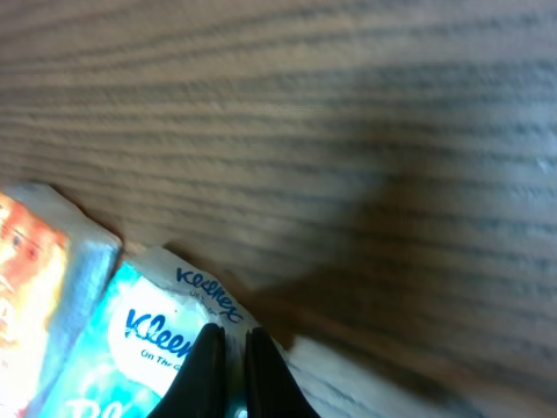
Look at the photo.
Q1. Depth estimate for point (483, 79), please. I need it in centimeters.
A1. 8.9

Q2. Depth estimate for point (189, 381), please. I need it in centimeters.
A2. 6.4

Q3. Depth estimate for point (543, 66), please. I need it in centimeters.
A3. 8.5

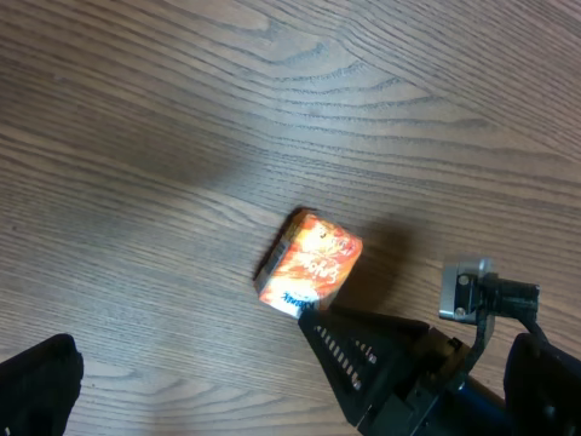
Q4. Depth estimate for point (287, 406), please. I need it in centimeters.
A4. 35.9

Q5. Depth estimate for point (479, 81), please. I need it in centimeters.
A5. 30.1

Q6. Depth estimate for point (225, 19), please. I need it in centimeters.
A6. 24.9

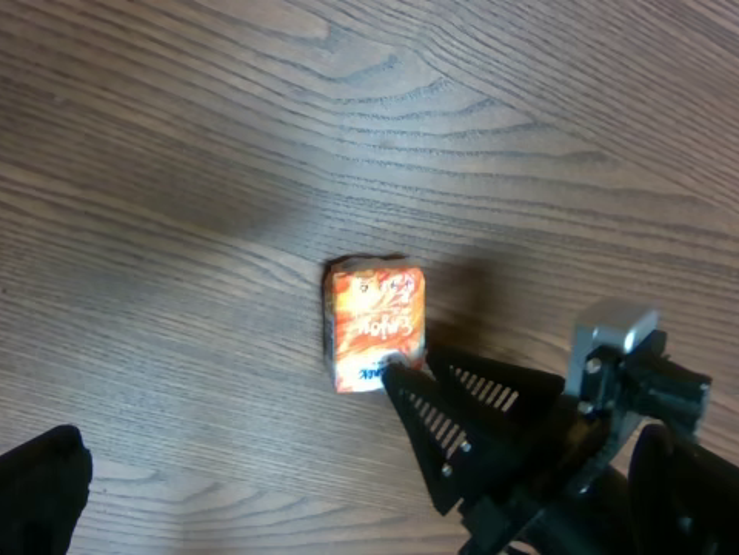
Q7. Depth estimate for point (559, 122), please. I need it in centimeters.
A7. 30.2

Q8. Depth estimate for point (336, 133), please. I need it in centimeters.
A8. 27.2

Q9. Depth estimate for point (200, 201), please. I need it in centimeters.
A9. 26.6

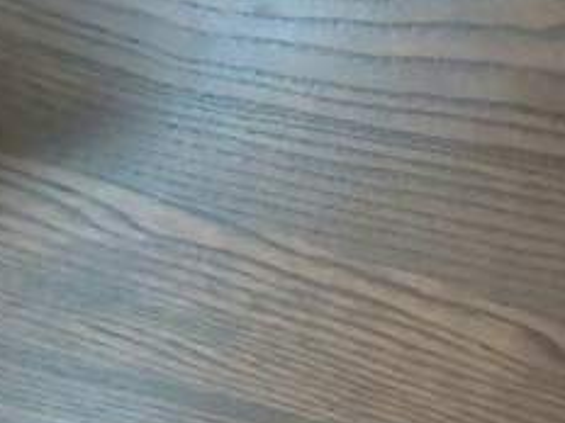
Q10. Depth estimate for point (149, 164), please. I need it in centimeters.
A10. 28.6

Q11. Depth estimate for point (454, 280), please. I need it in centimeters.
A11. 34.0

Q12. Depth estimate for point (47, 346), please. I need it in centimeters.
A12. 29.6

